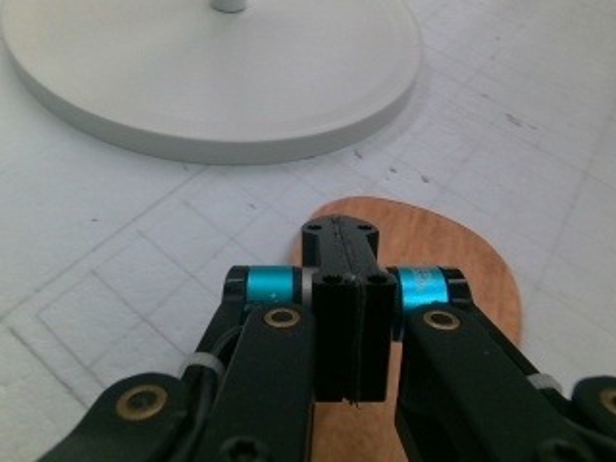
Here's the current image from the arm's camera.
From this vantage point, how far off is the point at (256, 239) in cm?
=> That's 14.6 cm.
Looking at this photo, what's the depth of the point at (382, 195) in cm?
=> About 16.8 cm.
How much farther away does the point at (557, 195) sit than the point at (245, 258) in cm?
=> The gap is 4.4 cm.
how much deeper in the frame is the point at (176, 164) than the point at (364, 237)
(Unit: cm)
=> About 7.0 cm.
Measure the point at (557, 195) to the point at (256, 239), straight line. (Unit: cm)
=> That's roughly 13.3 cm.
what is distance between the point at (364, 237) and the point at (114, 322)
(Unit: cm)
=> roughly 7.9 cm
